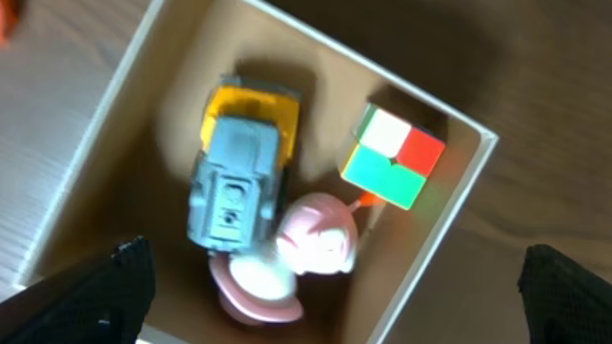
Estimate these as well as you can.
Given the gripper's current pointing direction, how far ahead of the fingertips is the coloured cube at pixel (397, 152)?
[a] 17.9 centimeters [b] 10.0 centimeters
a

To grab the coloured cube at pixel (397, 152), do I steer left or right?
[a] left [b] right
b

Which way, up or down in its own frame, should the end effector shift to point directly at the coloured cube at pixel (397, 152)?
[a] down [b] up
a

